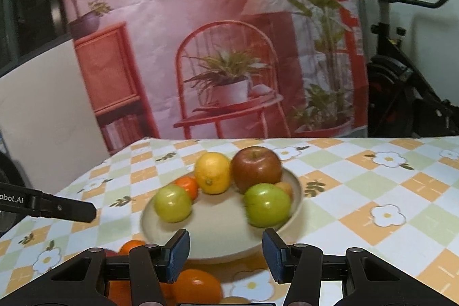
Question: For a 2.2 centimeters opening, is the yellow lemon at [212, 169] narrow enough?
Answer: no

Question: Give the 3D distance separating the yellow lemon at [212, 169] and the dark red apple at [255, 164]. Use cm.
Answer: 5.9 centimeters

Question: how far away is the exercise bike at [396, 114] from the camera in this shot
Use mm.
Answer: 1040 millimeters

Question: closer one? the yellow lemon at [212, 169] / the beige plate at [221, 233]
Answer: the beige plate

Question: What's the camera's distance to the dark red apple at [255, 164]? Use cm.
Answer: 29.5 centimeters

